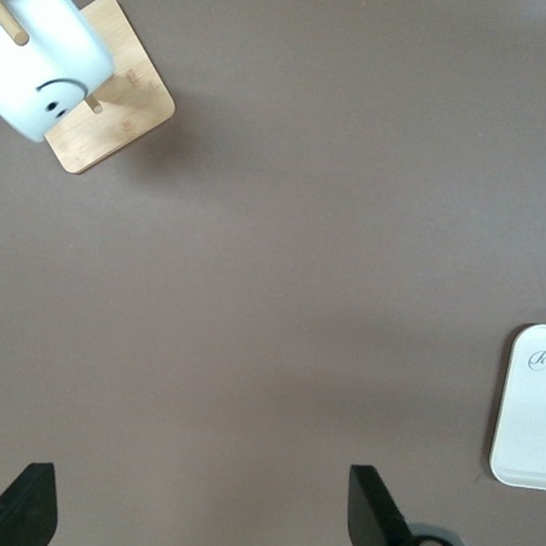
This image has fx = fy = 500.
| vertical fingertip jog to the cup located at (34, 80) in wrist frame (inches; count down as positive) | -7.8 |
| distance from camera to the cup located at (34, 80) (inches) | 13.2 |
| TCP lateral offset to the cup located at (34, 80) (inches; count right as positive) | -4.9 |
